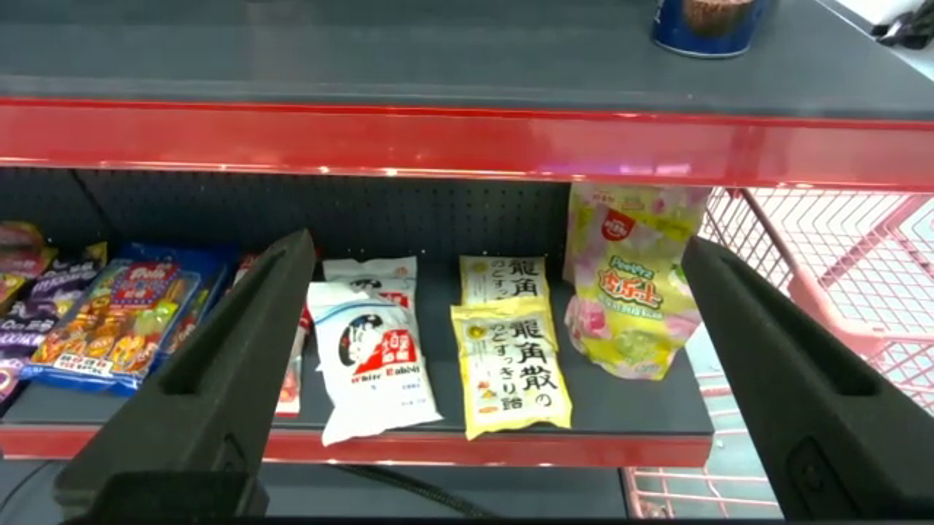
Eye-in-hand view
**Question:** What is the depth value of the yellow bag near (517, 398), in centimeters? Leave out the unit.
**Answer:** 50

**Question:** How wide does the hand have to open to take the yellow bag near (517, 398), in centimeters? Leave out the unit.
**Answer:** 10

